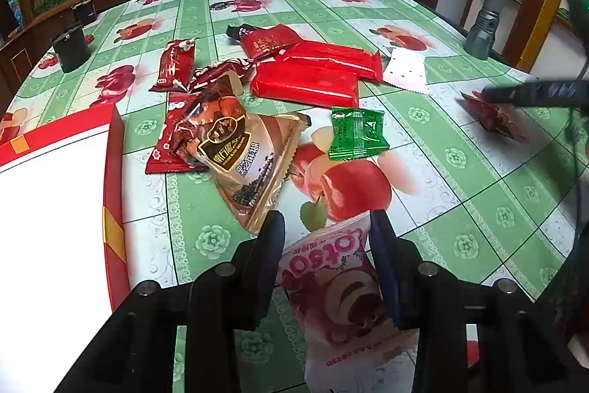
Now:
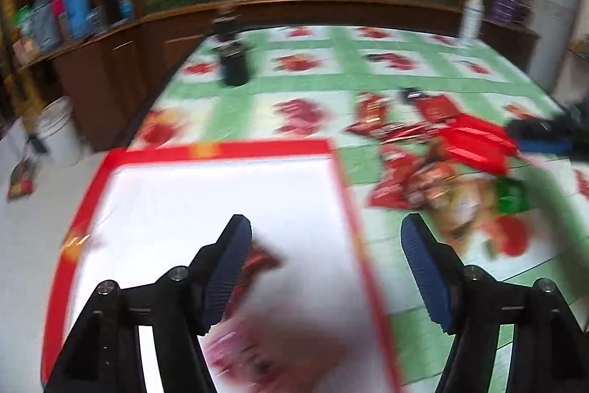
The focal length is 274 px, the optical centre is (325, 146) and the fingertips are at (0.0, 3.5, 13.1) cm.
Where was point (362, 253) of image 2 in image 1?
[117, 236]
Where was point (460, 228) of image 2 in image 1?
[247, 188]
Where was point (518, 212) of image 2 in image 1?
[371, 156]
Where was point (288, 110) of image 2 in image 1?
[104, 83]
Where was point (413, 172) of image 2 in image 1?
[178, 122]
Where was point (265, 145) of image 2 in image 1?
[59, 126]
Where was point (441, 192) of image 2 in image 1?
[203, 142]
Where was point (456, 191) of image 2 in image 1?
[245, 138]
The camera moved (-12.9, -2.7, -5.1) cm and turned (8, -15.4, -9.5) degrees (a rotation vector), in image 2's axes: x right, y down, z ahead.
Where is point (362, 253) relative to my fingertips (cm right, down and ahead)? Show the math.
Match in image 1: (117, 236)
Lens distortion: too large to triangulate
Depth by eye ≈ 18.6 cm
Right of the camera ≈ 2.7 cm
Down from the camera ≈ 7.7 cm
Offset = (right, down, depth) - fingertips = (2.7, 7.7, 18.6) - (0.0, 3.5, 13.1) = (2.7, 4.2, 5.5) cm
Between the fingers? no
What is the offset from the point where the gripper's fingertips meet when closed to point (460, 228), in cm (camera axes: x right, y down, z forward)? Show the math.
Match in image 1: (247, 188)
Lens distortion: too large to triangulate
Depth by eye ≈ 21.0 cm
Right of the camera ≈ 11.7 cm
Down from the camera ≈ 7.1 cm
Offset = (right, down, depth) - fingertips = (11.7, 7.1, 21.0) - (0.0, 3.5, 13.1) = (11.7, 3.6, 7.9) cm
Between the fingers? no
